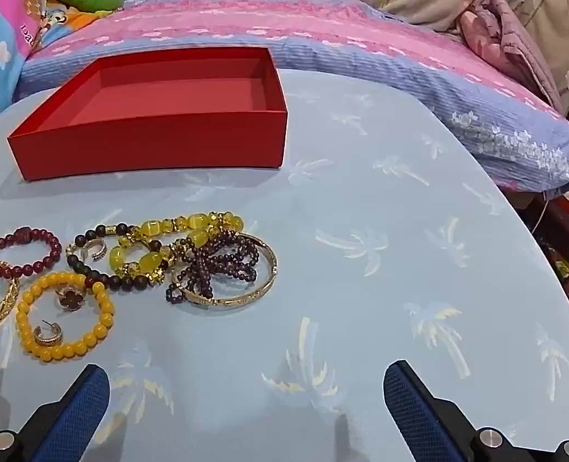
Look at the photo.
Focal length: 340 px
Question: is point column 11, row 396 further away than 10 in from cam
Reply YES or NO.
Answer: NO

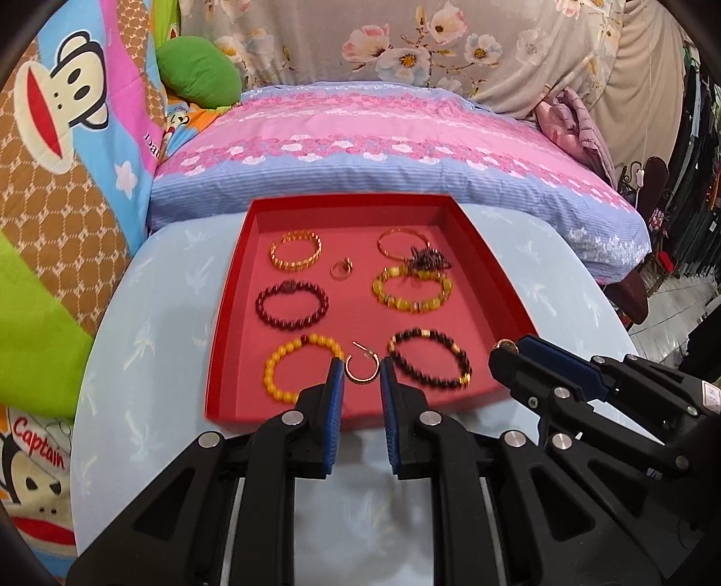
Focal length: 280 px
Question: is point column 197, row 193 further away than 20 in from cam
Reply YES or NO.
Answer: NO

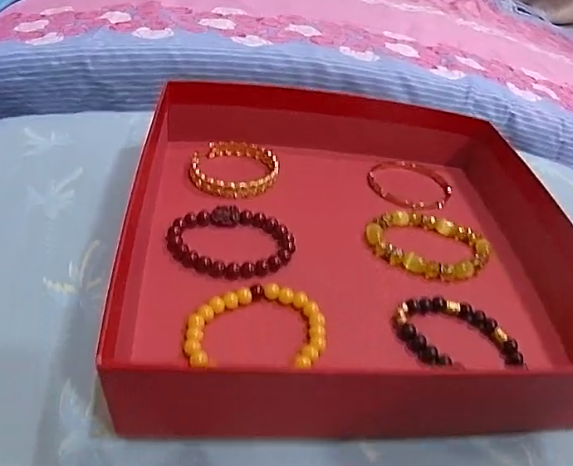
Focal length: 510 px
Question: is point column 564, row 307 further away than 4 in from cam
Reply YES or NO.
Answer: YES

